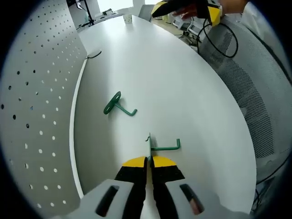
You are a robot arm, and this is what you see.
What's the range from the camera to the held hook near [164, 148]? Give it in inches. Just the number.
5.0
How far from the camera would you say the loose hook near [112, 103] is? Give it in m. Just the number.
0.151
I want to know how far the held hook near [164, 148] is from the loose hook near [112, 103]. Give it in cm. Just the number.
10.6
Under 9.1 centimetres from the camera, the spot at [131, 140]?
no
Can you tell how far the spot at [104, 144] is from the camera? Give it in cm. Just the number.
13.4
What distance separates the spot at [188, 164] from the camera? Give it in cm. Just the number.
11.4
